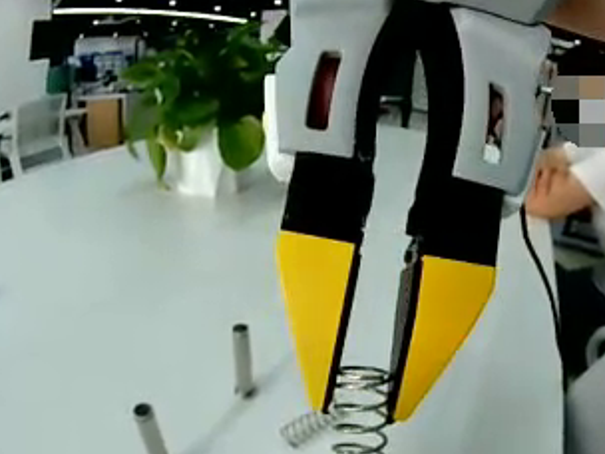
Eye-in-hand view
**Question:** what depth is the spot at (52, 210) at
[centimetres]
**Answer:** The camera is 68.2 cm from the spot at (52, 210).

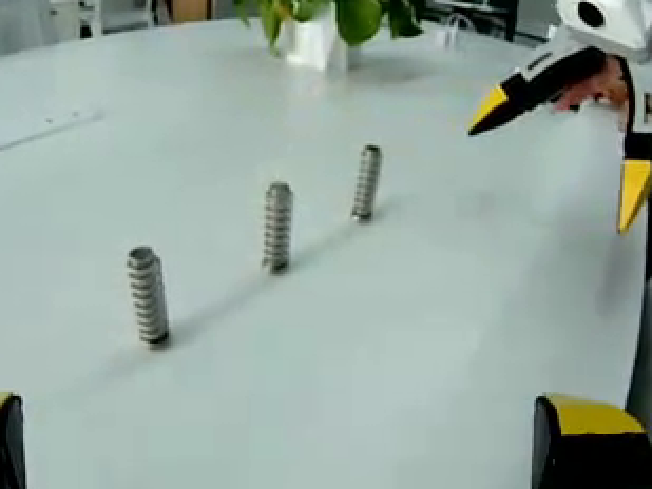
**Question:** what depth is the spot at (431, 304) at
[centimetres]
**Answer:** The camera is 27.3 cm from the spot at (431, 304).

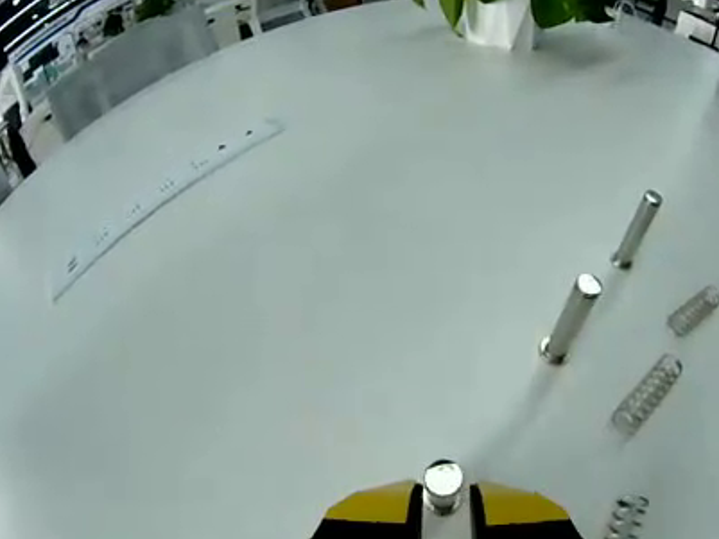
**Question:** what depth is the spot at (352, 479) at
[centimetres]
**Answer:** The camera is 15.4 cm from the spot at (352, 479).

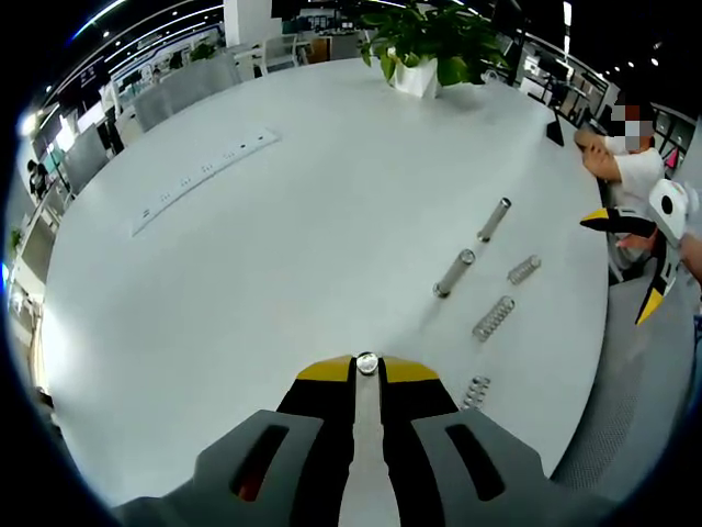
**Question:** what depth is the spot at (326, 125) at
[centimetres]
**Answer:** The camera is 36.7 cm from the spot at (326, 125).

